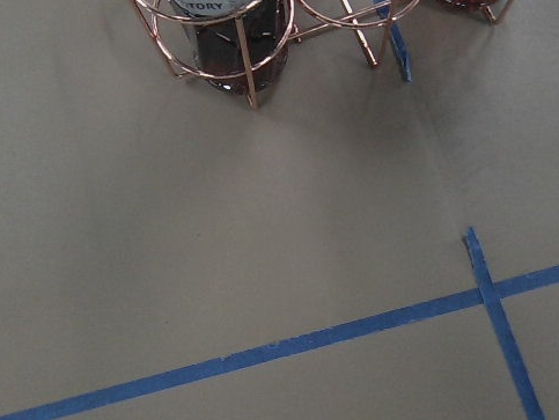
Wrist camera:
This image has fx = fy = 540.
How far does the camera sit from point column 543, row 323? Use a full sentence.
The distance from the camera to point column 543, row 323 is 32.4 cm.
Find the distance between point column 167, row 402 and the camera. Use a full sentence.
The estimated depth of point column 167, row 402 from the camera is 33.1 cm.
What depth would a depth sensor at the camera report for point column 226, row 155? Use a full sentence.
The camera's distance to point column 226, row 155 comes out to 36.3 cm.
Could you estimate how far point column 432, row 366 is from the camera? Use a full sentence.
Point column 432, row 366 appears at a camera distance of 32.4 cm.
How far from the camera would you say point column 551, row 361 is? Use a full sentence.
The camera sees point column 551, row 361 at a depth of 31.9 cm.
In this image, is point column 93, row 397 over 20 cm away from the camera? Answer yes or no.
yes
